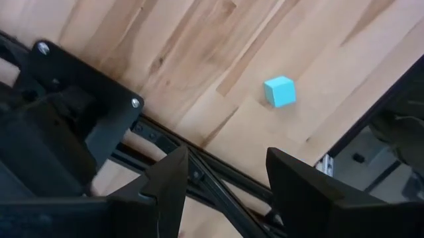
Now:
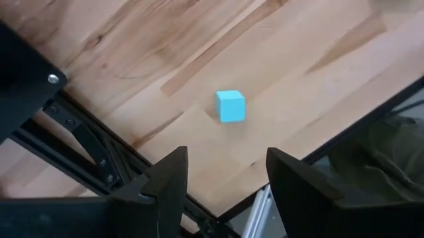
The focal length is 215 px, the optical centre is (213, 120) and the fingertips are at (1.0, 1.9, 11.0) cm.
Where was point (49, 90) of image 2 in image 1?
[132, 114]
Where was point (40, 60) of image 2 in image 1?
[123, 90]
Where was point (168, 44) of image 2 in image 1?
[217, 50]
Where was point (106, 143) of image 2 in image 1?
[183, 147]
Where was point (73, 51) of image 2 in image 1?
[142, 77]
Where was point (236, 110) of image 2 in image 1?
[287, 94]
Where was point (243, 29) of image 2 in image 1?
[277, 21]
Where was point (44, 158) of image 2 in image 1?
[134, 169]
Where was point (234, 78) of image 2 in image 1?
[278, 65]
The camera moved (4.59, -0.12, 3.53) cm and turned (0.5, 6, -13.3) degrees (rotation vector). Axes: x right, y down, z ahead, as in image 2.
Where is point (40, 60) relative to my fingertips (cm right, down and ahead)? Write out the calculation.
Same point in image 1: (123, 90)
Lens distortion: small
With the camera's turn undone = (123, 90) rotated by (-0.5, -6, 13.3) degrees = (105, 67)
Disparity in x = 105 − 40 = 65 px
Pixels from centre = 105 − 213 = -108 px
Depth = (focal length × move right − pixels from centre × move ahead) / disparity = (215 × 4.59 − (-108) × 3.53) / 65 = (986.85 − (-381.24)) / 65 = 1368.09 / 65 = 21.0 cm
Right of the camera ≈ -17.1 cm
Down from the camera ≈ -6.0 cm
Offset = (right, down, depth) − fingertips = (-17.1, -6.0, 21.0) − (1.0, 1.9, 11.0) = (-18.1, -7.9, 10.0) cm
If I closed now, would that point be between the fingertips? no
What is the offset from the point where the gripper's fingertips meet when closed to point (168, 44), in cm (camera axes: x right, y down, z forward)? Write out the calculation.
Same point in image 1: (217, 50)
Lens distortion: small
With the camera's turn undone = (217, 50) rotated by (-0.5, -6, 13.3) degrees = (210, 52)
Disparity in x = 210 − 168 = 42 px
Pixels from centre = 210 − 213 = -3 px
Depth = (focal length × move right − pixels from centre × move ahead) / disparity = (215 × 4.59 − (-3) × 3.53) / 42 = (986.85 − (-10.59)) / 42 = 997.44 / 42 = 23.7 cm
Right of the camera = (x − centre x) × depth / focal length = (168 − 213) × 23.7 / 215 = -5.0 cm
Down from the camera = (y − centre y) × depth / focal length = (44 − 120) × 23.7 / 215 = -8.4 cm
Offset = (right, down, depth) − fingertips = (-5.0, -8.4, 23.7) − (1.0, 1.9, 11.0) = (-6.0, -10.3, 12.7) cm
If I closed now, would that point be between the fingertips? no
